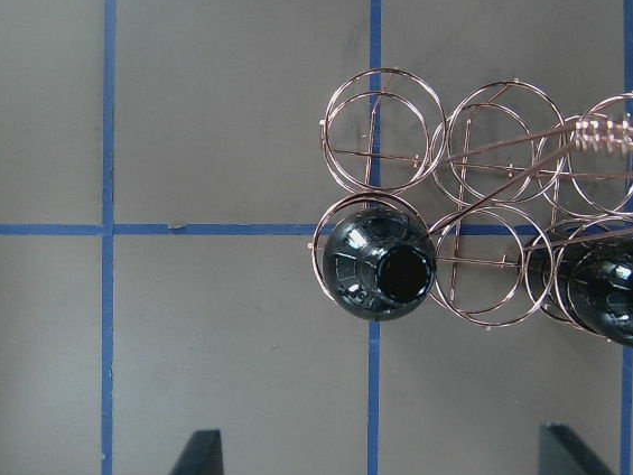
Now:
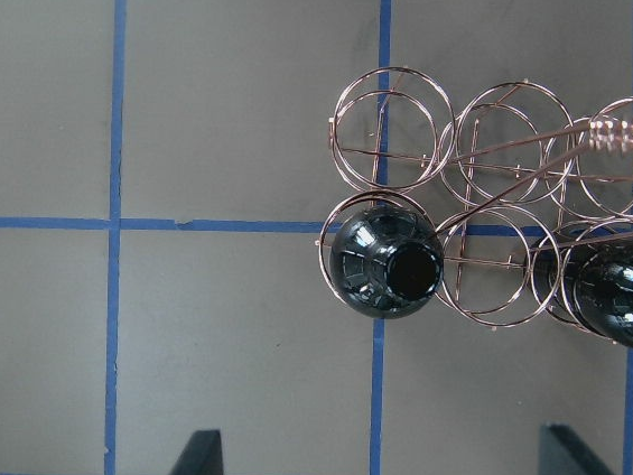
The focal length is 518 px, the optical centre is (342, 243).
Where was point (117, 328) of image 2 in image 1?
[111, 334]
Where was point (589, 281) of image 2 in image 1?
[583, 280]
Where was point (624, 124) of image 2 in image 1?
[610, 124]
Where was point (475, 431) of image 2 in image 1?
[472, 431]
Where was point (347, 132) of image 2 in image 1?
[339, 134]
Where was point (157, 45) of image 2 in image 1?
[147, 49]
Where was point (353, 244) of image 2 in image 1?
[345, 247]
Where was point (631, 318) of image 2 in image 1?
[624, 316]
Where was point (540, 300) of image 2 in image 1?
[534, 299]
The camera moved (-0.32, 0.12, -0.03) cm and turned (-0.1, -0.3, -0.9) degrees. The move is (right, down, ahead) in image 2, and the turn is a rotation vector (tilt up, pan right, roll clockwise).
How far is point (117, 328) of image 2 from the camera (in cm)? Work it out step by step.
Match in image 1: (111, 334)
Lens distortion: small
Corrected for the turn = (111, 334) rotated by (0.1, 0.3, 0.9) degrees = (113, 329)
Parallax in x = 113 - 117 = -4 px, too small to triangulate
Estimated depth: about 47.1 cm
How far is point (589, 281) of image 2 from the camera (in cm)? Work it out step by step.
Match in image 1: (583, 280)
Lens distortion: small
Corrected for the turn = (583, 280) rotated by (0.1, 0.3, 0.9) degrees = (586, 283)
Parallax in x = 586 - 589 = -3 px, too small to triangulate
Estimated depth: about 34.5 cm
